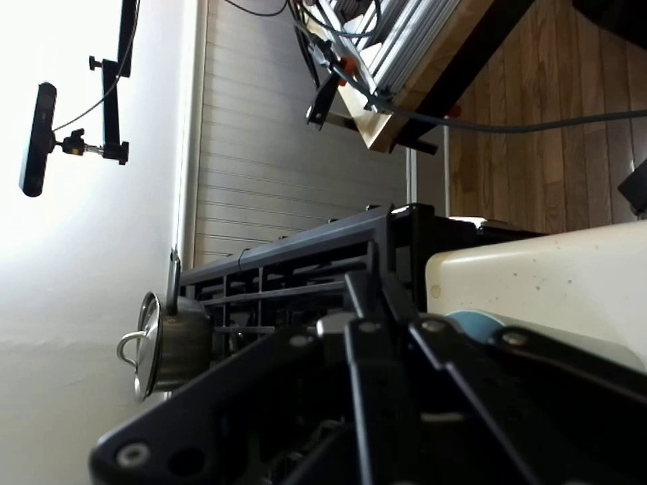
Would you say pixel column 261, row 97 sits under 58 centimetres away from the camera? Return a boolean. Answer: False
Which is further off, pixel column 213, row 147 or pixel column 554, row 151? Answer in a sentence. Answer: I think pixel column 554, row 151.
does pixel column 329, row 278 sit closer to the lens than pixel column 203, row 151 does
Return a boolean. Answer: True
